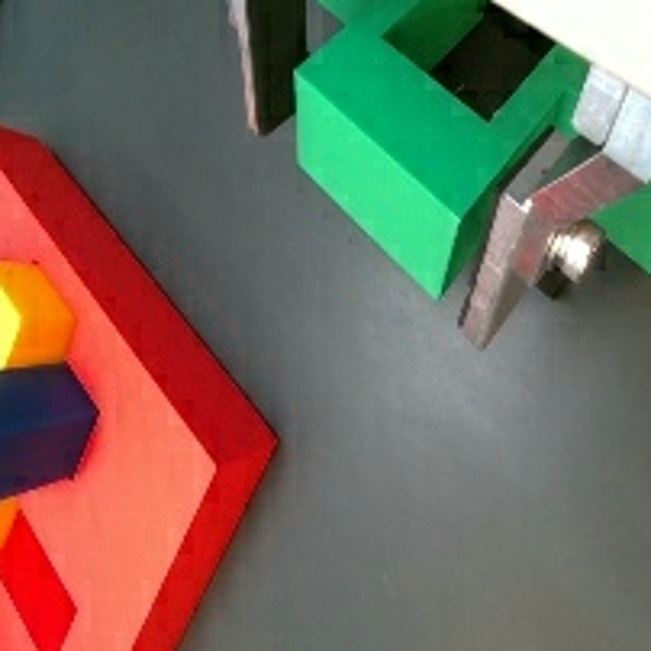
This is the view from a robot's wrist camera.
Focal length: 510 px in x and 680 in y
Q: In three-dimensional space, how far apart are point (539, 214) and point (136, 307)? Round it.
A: approx. 21 cm
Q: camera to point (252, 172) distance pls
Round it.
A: approx. 27 cm
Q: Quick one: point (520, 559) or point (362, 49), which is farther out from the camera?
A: point (520, 559)
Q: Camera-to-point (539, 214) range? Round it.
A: approx. 11 cm
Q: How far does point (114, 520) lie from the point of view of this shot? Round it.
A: approx. 24 cm
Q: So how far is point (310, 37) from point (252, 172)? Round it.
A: approx. 6 cm
